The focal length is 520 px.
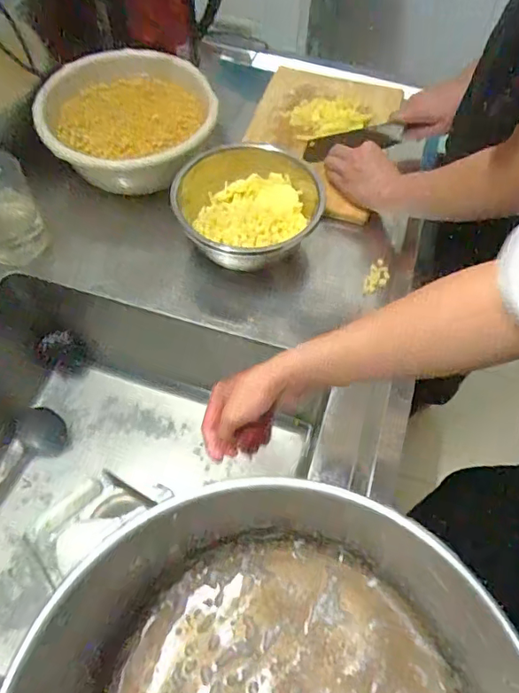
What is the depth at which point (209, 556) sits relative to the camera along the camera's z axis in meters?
0.57

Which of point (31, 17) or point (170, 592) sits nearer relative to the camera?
point (170, 592)

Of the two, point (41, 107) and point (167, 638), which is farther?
point (41, 107)

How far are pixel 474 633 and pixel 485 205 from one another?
47.0 cm

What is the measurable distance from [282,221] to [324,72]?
0.40m

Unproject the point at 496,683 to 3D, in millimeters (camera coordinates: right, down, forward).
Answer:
(199, 283, 437)

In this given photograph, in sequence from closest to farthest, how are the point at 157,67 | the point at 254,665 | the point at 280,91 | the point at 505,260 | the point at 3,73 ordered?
the point at 505,260 < the point at 254,665 < the point at 3,73 < the point at 157,67 < the point at 280,91

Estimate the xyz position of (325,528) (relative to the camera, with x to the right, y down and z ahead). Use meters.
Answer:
(0.069, 0.190, 0.543)

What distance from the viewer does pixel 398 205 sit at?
2.491ft

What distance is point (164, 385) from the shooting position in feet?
3.08

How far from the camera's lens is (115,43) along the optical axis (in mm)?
954

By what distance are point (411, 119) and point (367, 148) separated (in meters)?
0.13

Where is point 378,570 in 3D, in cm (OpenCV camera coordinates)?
(12.2, 23.0, 53.5)

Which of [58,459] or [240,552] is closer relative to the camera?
[240,552]

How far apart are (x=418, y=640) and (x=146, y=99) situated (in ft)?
2.76

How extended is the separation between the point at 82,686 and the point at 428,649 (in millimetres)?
340

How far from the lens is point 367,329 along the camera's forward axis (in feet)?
1.55

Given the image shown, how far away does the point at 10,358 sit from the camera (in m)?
0.88

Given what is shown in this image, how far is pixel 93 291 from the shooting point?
757mm

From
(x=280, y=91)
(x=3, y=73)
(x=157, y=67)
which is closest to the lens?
(x=3, y=73)

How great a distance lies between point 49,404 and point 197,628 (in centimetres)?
51.0

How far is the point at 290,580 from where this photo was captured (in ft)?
1.82

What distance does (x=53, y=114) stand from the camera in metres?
0.81
